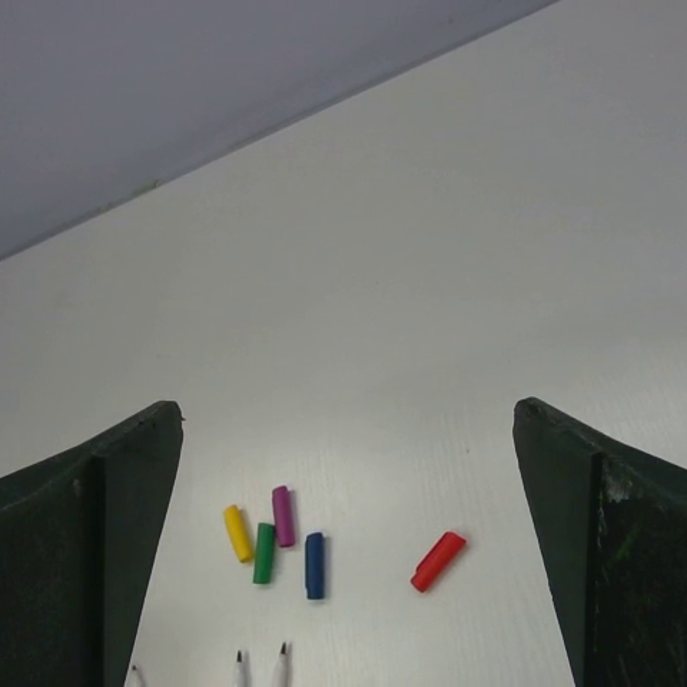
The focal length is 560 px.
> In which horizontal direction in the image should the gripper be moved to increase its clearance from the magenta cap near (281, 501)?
right
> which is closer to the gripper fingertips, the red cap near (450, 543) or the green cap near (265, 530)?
the red cap
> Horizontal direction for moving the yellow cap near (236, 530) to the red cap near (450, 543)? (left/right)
right
